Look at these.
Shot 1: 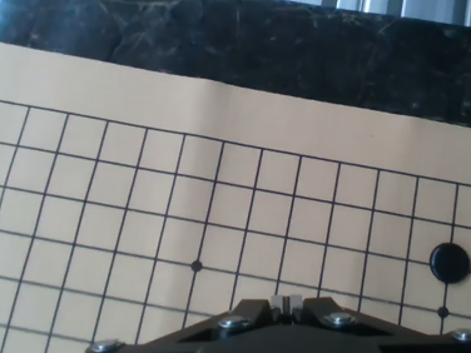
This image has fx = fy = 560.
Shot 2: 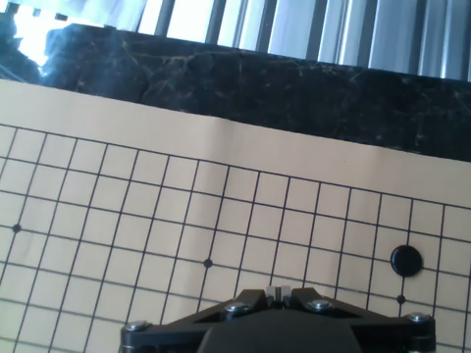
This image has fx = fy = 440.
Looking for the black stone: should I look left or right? right
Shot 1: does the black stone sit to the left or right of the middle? right
